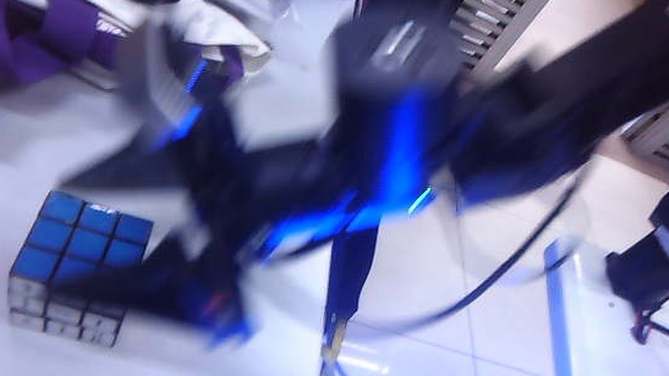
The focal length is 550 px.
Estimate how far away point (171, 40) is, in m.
0.234
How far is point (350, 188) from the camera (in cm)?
29.2
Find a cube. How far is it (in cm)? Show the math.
Location: (78, 238)
Edge pixels: (54, 333), (96, 205)
Size in pixels = √((96 - 54)² + (333 - 205)²) = 135 px
Actual size ≈ 7.7 cm
Distance = focal length · actual size / size in pixels = 550 · 7.7 / 135 = 31.4 cm
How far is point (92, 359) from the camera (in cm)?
32.5
